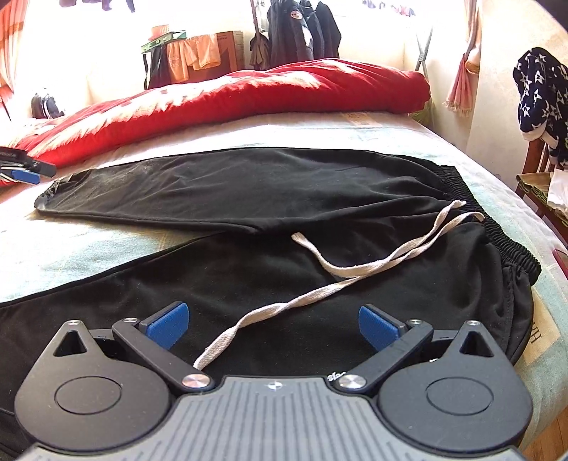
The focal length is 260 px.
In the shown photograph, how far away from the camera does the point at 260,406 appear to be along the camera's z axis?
0.049 metres

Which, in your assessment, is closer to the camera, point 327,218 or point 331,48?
point 327,218

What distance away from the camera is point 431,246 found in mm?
254

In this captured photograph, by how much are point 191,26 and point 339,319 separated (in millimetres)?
2120

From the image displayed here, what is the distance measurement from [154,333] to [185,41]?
1.929m

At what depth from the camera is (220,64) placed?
144.9 centimetres

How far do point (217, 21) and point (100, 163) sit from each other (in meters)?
1.679

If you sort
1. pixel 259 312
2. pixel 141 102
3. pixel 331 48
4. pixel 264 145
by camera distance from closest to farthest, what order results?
pixel 259 312, pixel 264 145, pixel 141 102, pixel 331 48

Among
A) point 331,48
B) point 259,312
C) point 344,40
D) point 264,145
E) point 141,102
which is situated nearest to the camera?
point 259,312

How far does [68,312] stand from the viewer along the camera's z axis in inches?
8.63

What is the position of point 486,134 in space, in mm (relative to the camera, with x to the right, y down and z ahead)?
(1317, -692, 1153)

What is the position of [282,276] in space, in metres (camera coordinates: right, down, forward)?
(0.005, 0.028, 0.236)

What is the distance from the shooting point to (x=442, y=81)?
1.497m

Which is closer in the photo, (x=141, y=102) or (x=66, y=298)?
(x=66, y=298)

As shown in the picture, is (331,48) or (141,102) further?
(331,48)

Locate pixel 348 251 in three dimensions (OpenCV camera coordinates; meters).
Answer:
(0.071, 0.007, 0.254)

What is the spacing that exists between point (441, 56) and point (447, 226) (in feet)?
7.130

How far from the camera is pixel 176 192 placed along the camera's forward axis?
0.373 meters

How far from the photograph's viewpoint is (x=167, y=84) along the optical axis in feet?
4.881

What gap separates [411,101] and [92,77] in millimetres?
2731

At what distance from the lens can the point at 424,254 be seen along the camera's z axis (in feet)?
0.819

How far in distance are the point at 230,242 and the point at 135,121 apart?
0.605m

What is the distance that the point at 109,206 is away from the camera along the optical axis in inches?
14.86
